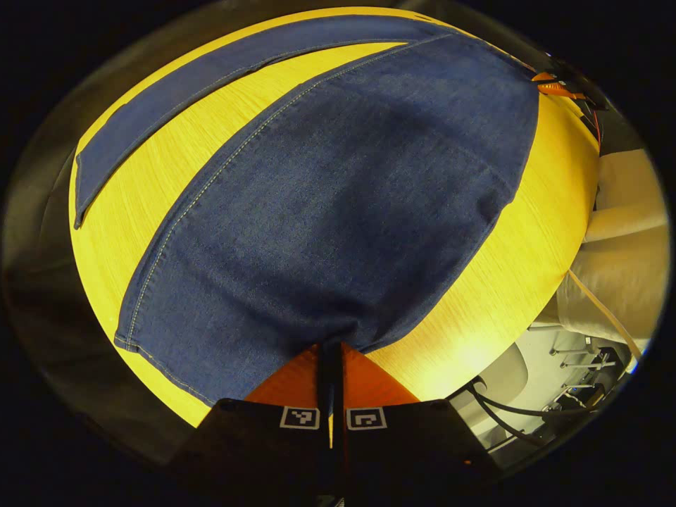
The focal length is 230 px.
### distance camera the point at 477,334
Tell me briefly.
Looks like 0.133 meters.

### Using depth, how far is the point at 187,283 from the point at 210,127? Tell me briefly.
0.145 meters or so.

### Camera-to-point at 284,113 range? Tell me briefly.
Looks like 0.135 meters.

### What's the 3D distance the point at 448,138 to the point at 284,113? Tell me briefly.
0.123 meters

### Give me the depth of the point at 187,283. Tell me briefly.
The depth is 0.130 meters.

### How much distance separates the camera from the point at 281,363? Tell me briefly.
Roughly 0.128 meters.

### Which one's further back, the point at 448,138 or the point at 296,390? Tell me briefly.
The point at 448,138, it's more distant.

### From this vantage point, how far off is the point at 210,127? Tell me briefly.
0.139 meters.

